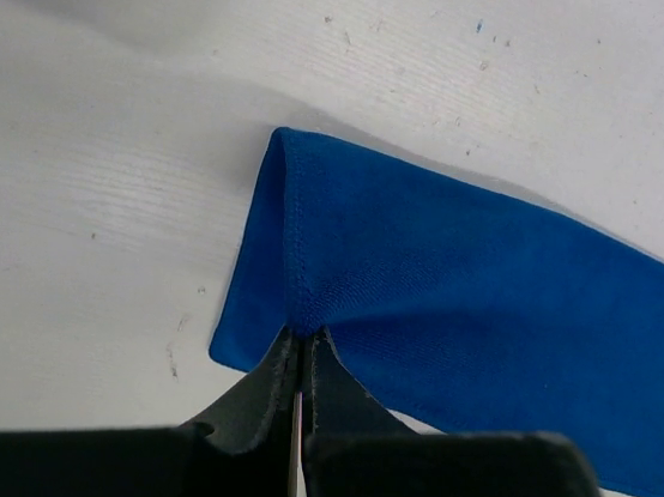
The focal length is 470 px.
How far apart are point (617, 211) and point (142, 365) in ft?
0.989

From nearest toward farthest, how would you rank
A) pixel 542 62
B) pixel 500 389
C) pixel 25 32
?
pixel 25 32, pixel 542 62, pixel 500 389

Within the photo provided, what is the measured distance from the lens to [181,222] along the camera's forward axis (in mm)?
244

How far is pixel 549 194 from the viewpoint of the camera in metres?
0.275

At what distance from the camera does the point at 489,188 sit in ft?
0.875

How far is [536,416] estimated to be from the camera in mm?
296

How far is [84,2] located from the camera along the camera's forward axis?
204mm

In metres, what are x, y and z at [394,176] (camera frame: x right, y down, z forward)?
(0.033, -0.037, 0.243)

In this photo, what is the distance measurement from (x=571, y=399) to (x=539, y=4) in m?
0.238

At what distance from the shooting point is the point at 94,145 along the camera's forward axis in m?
0.224

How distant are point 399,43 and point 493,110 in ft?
0.208

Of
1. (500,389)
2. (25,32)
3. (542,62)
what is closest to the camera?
(25,32)

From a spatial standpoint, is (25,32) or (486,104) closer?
(25,32)

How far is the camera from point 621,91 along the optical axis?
0.260 m

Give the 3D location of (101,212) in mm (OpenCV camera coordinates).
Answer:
(-117, -18, 236)

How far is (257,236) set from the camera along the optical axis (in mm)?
252

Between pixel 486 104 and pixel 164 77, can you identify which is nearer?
pixel 164 77

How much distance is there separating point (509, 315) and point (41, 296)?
0.258 meters

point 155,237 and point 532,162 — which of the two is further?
point 532,162

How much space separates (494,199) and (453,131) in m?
0.045

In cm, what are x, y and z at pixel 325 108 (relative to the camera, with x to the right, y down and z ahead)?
(-0.3, -7.1, 23.7)

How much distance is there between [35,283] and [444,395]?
234 millimetres

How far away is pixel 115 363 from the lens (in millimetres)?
265
